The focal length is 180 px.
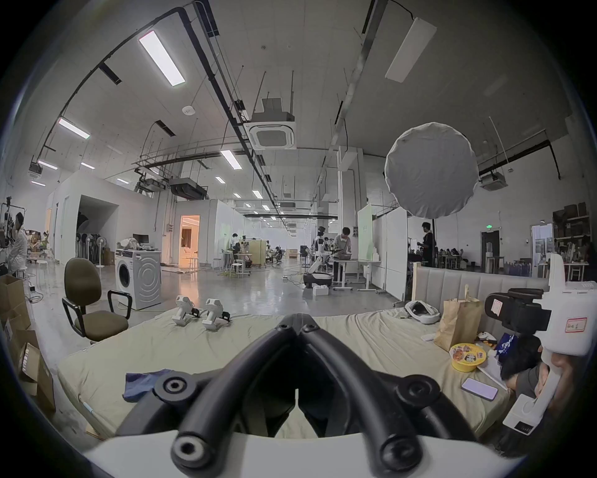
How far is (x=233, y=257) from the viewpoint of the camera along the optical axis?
6.380m

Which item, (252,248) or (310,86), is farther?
(252,248)

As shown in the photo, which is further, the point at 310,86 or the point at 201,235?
the point at 201,235

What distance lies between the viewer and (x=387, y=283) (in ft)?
11.319

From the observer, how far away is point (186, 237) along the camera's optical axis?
6.749 metres

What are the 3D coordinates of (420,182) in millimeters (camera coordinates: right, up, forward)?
(993, 466, 1163)

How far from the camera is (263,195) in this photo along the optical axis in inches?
311.26

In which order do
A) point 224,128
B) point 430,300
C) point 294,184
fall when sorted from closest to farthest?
point 430,300 → point 224,128 → point 294,184

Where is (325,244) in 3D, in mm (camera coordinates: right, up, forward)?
(675, -112, 4423)

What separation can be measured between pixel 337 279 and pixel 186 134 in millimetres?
7373

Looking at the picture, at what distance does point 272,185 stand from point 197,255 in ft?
15.445

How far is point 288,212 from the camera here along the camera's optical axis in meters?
7.972

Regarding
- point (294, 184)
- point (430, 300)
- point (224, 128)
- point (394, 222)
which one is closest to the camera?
point (430, 300)

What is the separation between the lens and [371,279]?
177.48 inches

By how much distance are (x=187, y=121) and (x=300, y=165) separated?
5.249m

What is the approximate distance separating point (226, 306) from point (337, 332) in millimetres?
2394

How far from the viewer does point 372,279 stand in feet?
14.609

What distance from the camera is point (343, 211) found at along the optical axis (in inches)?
250.60

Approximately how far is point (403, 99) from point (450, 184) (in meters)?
4.564

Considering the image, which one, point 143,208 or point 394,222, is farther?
point 143,208

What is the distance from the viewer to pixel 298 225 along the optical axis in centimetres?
768.6

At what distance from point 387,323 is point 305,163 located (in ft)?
25.704

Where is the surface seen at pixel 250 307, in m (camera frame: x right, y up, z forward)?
(-0.819, -1.155, 2.796)
